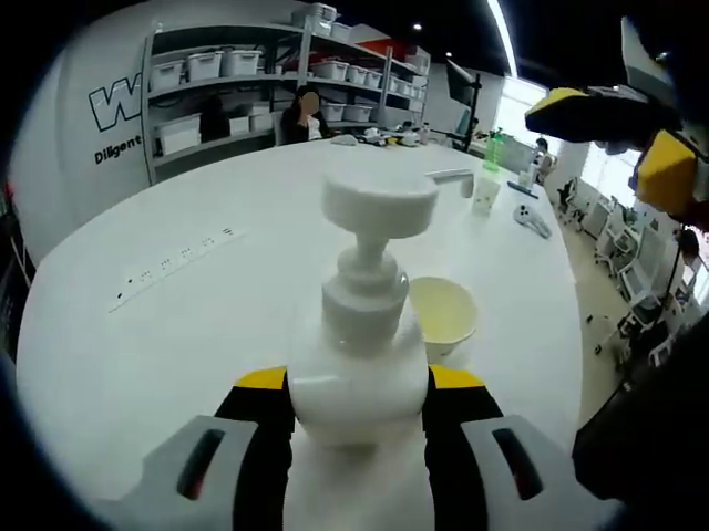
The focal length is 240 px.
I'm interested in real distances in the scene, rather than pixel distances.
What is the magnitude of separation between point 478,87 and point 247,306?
222.0 centimetres

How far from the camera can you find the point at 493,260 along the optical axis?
0.385m

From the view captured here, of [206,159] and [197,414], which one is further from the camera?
[206,159]

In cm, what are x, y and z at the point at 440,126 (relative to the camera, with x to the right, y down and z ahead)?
(161.2, -283.6, 391.8)

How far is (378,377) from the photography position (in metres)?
0.087

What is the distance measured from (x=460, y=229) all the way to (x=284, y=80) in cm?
246.9

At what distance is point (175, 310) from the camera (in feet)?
0.751

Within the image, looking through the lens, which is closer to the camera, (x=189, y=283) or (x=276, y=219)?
(x=189, y=283)

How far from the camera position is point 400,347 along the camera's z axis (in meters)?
0.097

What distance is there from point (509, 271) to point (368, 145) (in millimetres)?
1010

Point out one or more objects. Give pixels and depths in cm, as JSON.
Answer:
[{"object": "bottle", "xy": [357, 365], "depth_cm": 8.9}, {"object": "cup", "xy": [442, 312], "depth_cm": 19.1}, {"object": "white tabletop", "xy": [166, 332], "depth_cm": 20.3}]

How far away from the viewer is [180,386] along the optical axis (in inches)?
6.32

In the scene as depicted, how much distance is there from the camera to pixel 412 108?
3.650 m

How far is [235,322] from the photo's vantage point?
235 mm

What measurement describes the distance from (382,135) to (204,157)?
6.359 feet

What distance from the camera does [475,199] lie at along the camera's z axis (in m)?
0.554

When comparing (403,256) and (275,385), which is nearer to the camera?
(275,385)

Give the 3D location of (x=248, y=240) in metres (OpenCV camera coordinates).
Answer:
(-0.186, -0.044, 0.358)
